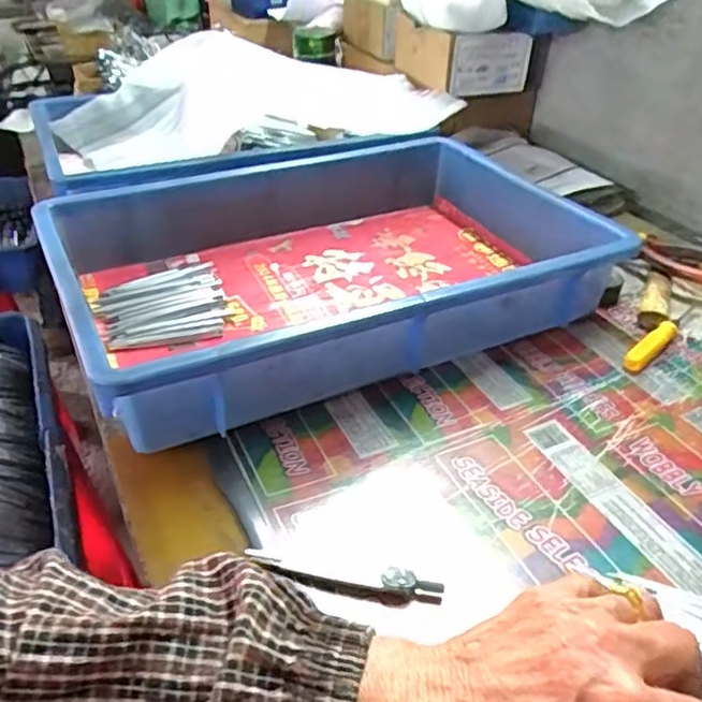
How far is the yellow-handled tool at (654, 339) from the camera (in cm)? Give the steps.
Edge pixels: (625, 370), (695, 305)
Physical span parallel to the image plane: about 7.9 cm
Apparent span = sqrt((695 - 625)^2 + (370 - 305)^2) = 96 px
Focal length: about 650 px
Distance from the camera = focal length * physical span / apparent span = 650 * 7.9 / 96 = 53.5 cm
